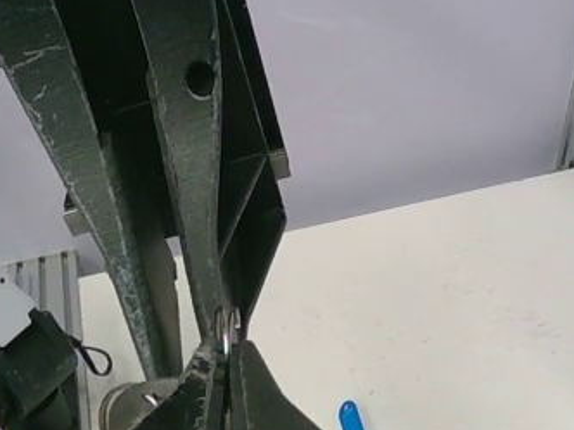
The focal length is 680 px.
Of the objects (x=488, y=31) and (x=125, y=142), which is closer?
(x=125, y=142)

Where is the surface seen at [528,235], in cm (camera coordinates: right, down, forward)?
(29.4, 2.7, 84.8)

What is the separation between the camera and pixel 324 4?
80.4cm

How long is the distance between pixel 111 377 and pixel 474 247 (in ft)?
1.494

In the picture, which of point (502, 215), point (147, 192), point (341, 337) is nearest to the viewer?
point (147, 192)

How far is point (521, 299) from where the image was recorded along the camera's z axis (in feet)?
2.460

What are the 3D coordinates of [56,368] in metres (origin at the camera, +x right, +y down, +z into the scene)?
(-0.195, 0.130, 0.548)

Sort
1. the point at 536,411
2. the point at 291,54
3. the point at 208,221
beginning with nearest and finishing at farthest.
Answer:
1. the point at 208,221
2. the point at 536,411
3. the point at 291,54

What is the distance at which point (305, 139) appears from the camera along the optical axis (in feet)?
2.915

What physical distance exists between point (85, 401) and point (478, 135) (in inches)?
25.05

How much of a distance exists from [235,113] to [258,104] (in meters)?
0.022

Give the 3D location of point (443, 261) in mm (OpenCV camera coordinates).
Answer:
(185, 57, 813)

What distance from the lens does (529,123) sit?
0.983 metres

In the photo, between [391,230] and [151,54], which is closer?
[151,54]

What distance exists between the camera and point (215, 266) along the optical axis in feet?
0.547

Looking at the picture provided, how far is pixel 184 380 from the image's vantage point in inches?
4.45

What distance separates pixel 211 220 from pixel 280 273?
2.127ft

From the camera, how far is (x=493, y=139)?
3.211 feet

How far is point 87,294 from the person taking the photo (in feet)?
2.619

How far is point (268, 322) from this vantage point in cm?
73.8

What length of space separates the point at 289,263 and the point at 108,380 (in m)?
0.266

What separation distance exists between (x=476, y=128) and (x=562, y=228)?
0.623 feet

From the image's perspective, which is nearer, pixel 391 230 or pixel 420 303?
pixel 420 303
